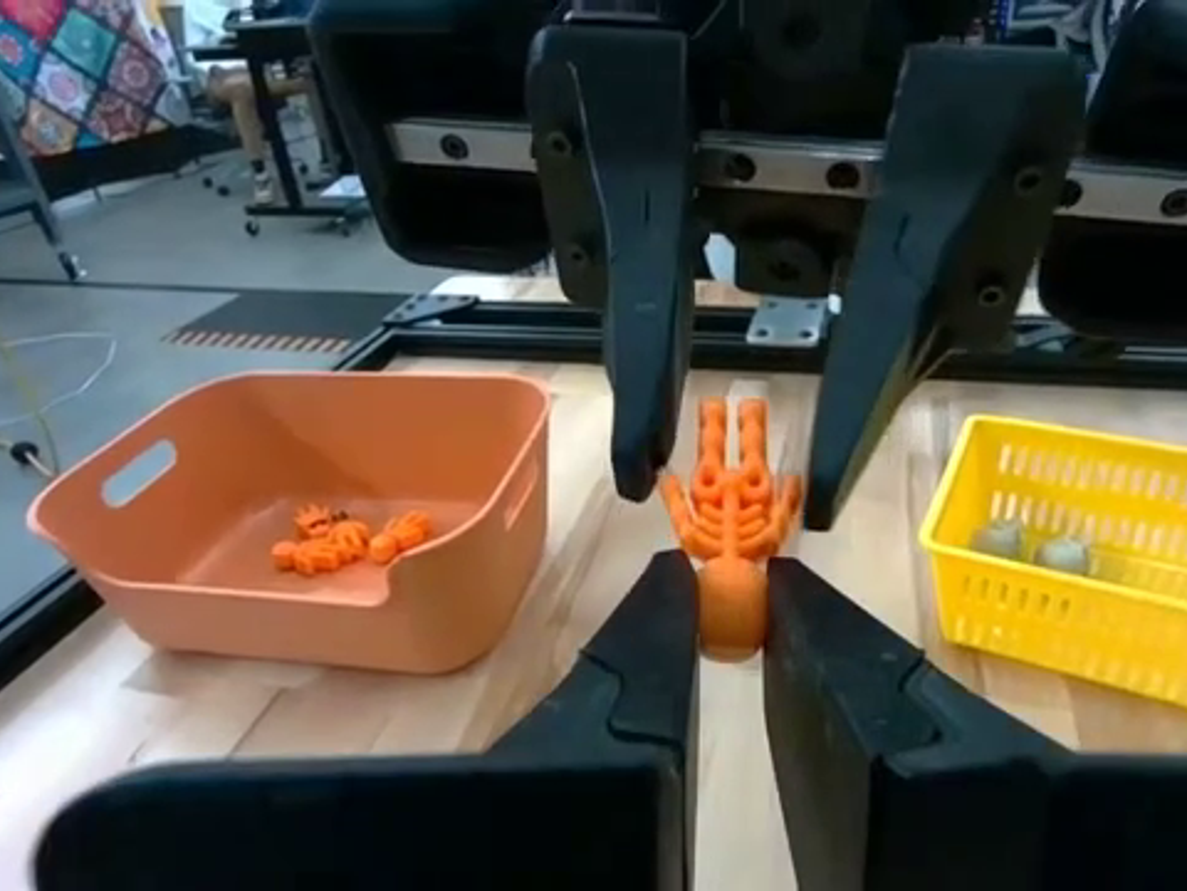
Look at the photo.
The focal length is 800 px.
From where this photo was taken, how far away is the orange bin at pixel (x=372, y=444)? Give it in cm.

43

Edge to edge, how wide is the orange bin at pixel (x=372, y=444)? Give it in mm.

212

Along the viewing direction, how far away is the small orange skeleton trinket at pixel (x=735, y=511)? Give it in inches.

4

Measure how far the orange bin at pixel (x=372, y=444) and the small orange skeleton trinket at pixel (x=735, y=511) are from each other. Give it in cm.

37

